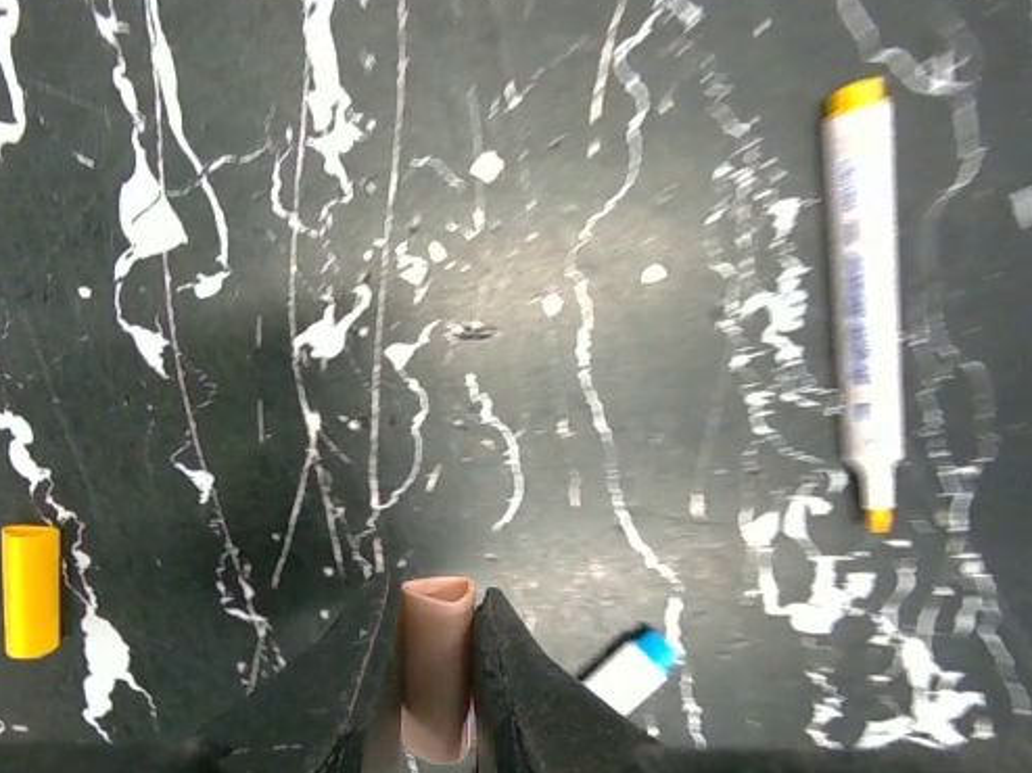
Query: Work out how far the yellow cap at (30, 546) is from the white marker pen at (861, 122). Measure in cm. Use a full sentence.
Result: The real-world distance between the yellow cap at (30, 546) and the white marker pen at (861, 122) is approximately 22.1 centimeters.
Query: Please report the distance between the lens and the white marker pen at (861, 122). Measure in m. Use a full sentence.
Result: The camera is separated from the white marker pen at (861, 122) by 0.194 meters.
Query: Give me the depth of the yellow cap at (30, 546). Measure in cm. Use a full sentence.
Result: In this image, the depth of the yellow cap at (30, 546) is roughly 19.0 centimeters.
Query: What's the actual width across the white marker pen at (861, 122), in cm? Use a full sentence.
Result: The span of the white marker pen at (861, 122) from edge to edge is 1.5 centimeters.
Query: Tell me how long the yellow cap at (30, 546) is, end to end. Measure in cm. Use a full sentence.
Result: The longest measurement of the yellow cap at (30, 546) is around 3.2 centimeters.
